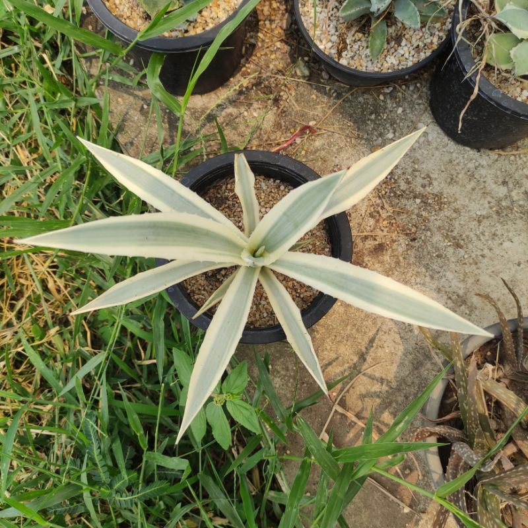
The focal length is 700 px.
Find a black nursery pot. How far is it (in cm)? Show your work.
Location: (288, 177)
Edge pixels: (257, 150), (271, 342)
Size in pixels = √((271 - 257)² + (342 - 150)²) = 193 px
Actual size ≈ 21.9 cm
Distance = focal length · actual size / size in pixels = 700 · 21.9 / 193 = 79.4 cm
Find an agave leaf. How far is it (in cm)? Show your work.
Location: (148, 238)
Edge pixels: (20, 240), (243, 244)
Size in pixels = √((243 - 20)² + (244 - 240)²) = 223 px
Actual size ≈ 19.7 cm
Distance = focal length · actual size / size in pixels = 700 · 19.7 / 223 = 61.8 cm
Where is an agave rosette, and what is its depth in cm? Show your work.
Location: (247, 252)
Edge pixels: (26, 239), (485, 334)
Size in pixels = √((485 - 26)² + (334 - 239)²) = 469 px
Actual size ≈ 43.8 cm
Distance = focal length · actual size / size in pixels = 700 · 43.8 / 469 = 65.4 cm
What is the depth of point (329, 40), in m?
0.912
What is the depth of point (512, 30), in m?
0.798
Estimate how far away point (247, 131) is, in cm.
97.3
